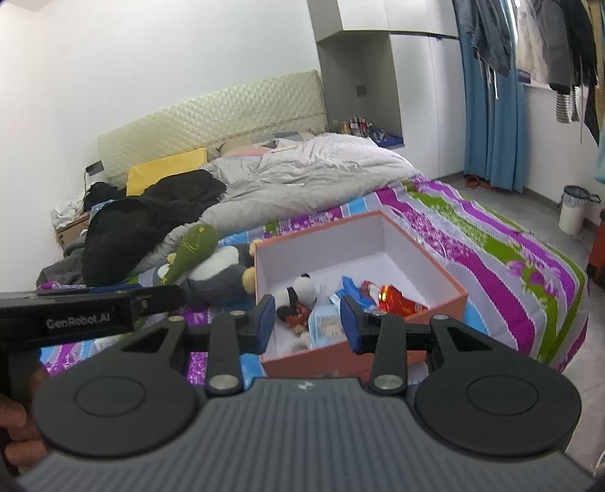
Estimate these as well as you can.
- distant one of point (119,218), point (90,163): point (90,163)
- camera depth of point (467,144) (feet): 7.0
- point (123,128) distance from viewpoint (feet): 5.6
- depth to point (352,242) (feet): 2.2
